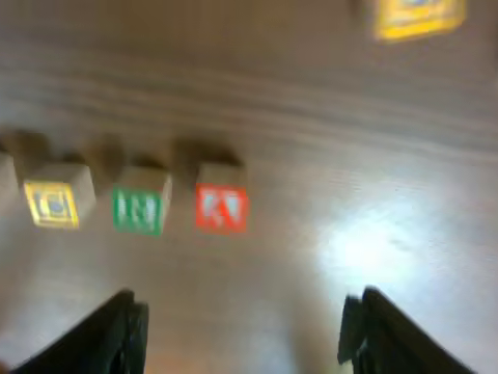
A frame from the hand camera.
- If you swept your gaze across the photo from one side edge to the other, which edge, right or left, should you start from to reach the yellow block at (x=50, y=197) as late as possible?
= right
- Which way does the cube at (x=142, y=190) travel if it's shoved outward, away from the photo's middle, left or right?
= left
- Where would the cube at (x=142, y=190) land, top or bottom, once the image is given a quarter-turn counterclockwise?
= bottom
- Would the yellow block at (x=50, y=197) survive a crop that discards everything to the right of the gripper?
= yes
